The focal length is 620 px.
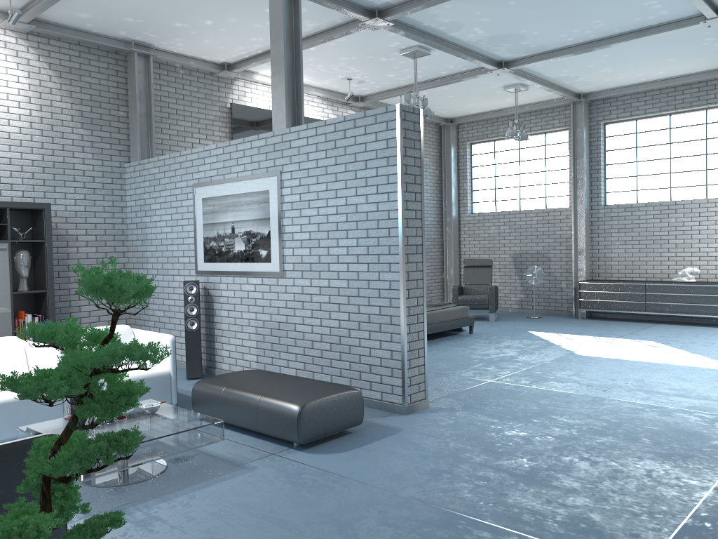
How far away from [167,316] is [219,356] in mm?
1115

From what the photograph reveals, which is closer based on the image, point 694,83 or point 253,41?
point 253,41

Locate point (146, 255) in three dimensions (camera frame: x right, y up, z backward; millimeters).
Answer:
(-2628, 178, -7703)

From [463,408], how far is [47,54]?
6182 millimetres

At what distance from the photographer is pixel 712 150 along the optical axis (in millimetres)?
10127

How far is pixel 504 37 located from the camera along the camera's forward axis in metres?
7.95

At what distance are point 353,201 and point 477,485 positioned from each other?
2654mm

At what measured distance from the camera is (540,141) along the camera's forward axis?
1211cm

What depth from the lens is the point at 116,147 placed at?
7898mm

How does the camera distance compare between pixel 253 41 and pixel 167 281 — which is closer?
pixel 167 281

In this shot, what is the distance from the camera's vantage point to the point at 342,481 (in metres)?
3.65

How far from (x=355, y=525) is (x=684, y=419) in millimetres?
3013

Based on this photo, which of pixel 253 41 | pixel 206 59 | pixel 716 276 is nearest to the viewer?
pixel 253 41

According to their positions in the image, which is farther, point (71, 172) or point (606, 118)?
point (606, 118)

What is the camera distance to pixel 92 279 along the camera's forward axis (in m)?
1.76

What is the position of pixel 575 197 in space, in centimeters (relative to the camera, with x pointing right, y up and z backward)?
(392, 130, -1126)

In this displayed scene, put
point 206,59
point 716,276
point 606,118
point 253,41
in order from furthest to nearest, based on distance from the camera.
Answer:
point 606,118, point 716,276, point 206,59, point 253,41

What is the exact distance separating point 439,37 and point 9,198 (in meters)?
5.46

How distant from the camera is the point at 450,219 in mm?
13098

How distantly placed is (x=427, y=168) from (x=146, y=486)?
1013cm

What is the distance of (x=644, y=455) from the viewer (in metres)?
3.97

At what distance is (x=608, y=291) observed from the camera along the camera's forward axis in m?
10.6

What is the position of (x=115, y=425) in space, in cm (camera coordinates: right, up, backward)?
(-151, -96, -384)
